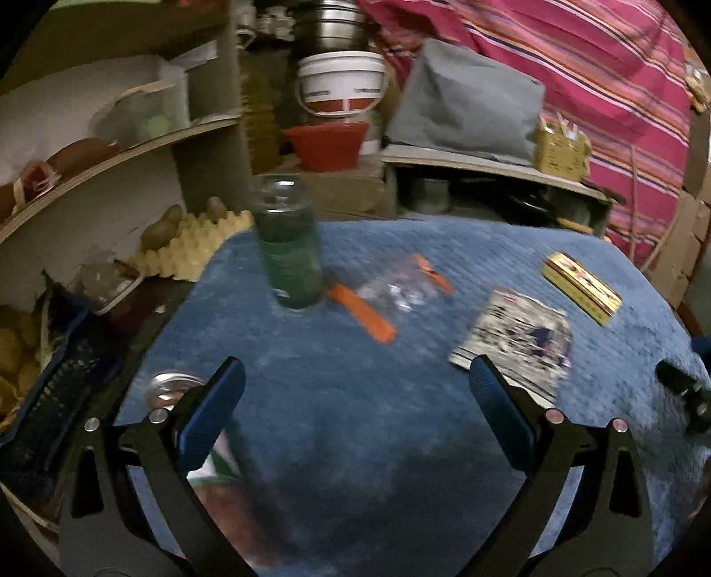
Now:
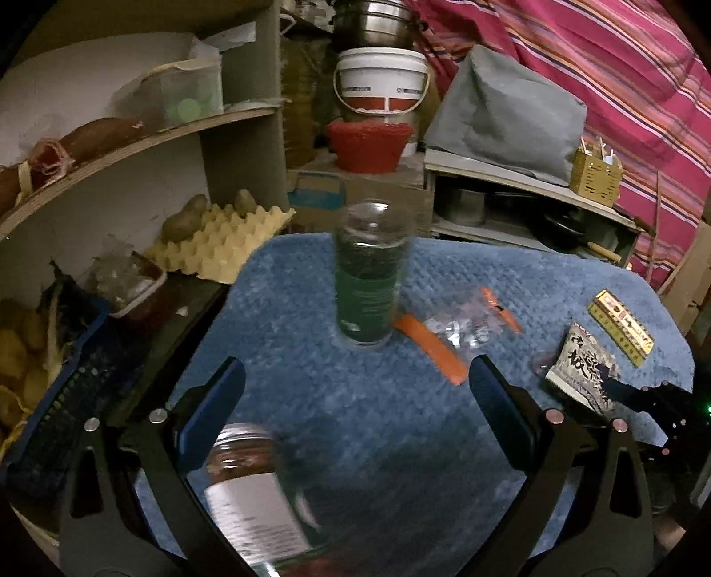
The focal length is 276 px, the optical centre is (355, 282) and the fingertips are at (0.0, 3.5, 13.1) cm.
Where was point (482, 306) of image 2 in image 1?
[414, 272]
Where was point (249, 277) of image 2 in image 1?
[209, 268]
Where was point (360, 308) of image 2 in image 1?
[279, 271]
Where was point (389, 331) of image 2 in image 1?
[321, 299]
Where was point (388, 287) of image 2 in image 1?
[298, 249]
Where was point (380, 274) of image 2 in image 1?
[288, 237]
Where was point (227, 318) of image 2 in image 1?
[188, 302]
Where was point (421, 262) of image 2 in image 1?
[359, 239]
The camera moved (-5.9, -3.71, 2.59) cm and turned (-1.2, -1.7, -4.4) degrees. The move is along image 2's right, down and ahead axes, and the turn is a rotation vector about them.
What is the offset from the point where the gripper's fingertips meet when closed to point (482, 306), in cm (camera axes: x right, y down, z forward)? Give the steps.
In image 1: (414, 272)
Lens distortion: too large to triangulate
Depth ≈ 26.5 cm
Right of the camera ≈ 13.2 cm
Down from the camera ≈ 2.5 cm
Offset = (right, down, depth) - fingertips = (13.2, 2.5, 26.5) - (0.0, 3.5, 13.1) = (13.2, -1.0, 13.4) cm
Would closing now pinch that exact spot? no
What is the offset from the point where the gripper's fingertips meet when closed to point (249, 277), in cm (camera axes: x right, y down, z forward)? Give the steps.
In image 1: (209, 268)
Lens distortion: too large to triangulate
Depth ≈ 32.8 cm
Right of the camera ≈ -13.3 cm
Down from the camera ≈ -0.6 cm
Offset = (right, down, depth) - fingertips = (-13.3, -0.6, 32.8) - (0.0, 3.5, 13.1) = (-13.3, -4.1, 19.7) cm
Would closing now pinch that exact spot? no
